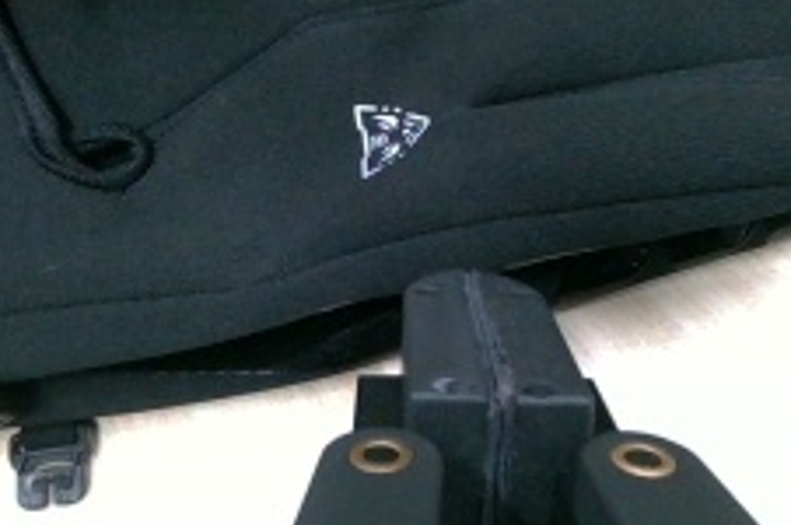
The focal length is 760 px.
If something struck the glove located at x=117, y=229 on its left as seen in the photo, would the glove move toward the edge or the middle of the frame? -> The middle
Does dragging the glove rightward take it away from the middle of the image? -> No
